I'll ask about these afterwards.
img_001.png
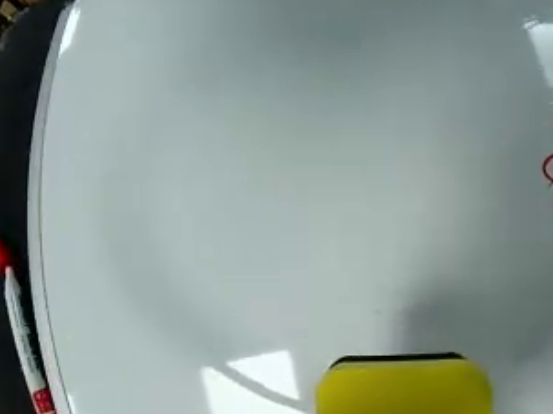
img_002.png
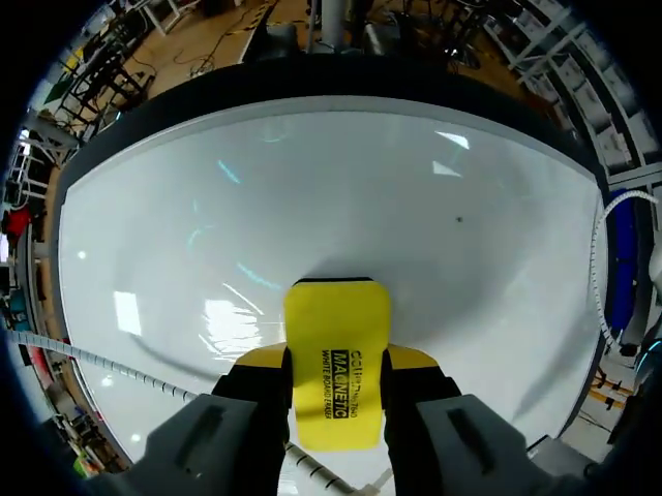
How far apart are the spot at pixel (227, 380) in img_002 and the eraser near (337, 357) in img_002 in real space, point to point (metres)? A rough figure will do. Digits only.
0.05
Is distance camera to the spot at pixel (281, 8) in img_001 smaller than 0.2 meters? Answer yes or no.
No.
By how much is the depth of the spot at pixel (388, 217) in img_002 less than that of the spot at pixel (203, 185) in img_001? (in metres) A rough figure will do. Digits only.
0.09
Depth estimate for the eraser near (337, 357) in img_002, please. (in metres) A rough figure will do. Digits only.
0.09
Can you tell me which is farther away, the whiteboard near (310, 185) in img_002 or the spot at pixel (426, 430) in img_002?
whiteboard near (310, 185) in img_002
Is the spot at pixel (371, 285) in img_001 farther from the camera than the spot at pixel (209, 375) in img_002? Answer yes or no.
Yes.
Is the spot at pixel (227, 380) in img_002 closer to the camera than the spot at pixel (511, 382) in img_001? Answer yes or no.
Yes.
